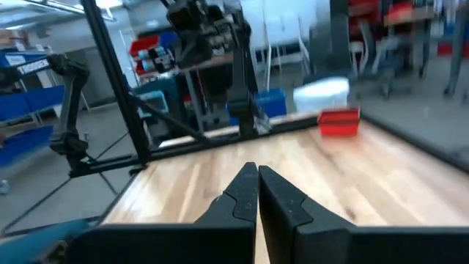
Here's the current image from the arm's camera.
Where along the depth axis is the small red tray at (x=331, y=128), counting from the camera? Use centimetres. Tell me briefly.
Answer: Approximately 67 cm.
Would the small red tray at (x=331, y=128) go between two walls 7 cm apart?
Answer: No.
